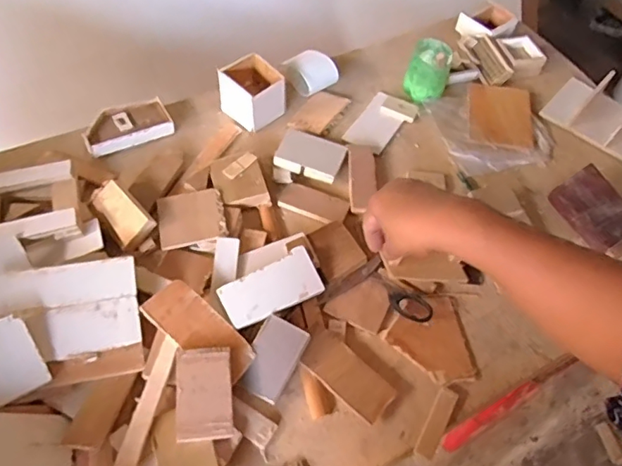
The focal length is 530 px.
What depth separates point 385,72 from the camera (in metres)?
0.844

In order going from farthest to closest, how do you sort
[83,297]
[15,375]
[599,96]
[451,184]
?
1. [599,96]
2. [451,184]
3. [83,297]
4. [15,375]

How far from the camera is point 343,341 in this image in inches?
21.57

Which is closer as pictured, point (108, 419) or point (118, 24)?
point (108, 419)

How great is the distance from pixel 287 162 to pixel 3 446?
1.368 ft

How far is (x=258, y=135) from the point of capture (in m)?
0.728

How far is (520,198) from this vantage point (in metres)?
0.706

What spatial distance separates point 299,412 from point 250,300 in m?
0.120

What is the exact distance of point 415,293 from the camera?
22.69 inches

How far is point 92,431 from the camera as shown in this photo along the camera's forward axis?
0.476 metres

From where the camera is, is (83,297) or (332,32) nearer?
(83,297)

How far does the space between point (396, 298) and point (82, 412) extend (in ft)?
1.073

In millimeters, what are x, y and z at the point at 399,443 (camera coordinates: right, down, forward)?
(84, 199, 498)

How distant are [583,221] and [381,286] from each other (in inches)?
11.13

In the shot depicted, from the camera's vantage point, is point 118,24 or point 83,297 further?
point 118,24

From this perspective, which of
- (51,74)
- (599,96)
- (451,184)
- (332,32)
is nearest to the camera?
(451,184)

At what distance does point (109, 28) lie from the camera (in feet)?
3.707

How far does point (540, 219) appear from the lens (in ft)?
2.216

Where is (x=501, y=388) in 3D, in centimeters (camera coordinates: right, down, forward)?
(19.7, 16.1, 53.9)

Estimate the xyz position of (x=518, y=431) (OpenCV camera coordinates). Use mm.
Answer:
(566, 542, 1424)

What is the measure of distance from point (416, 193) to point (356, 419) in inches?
8.83

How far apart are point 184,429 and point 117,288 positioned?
0.521 ft

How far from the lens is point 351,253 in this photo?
0.599m
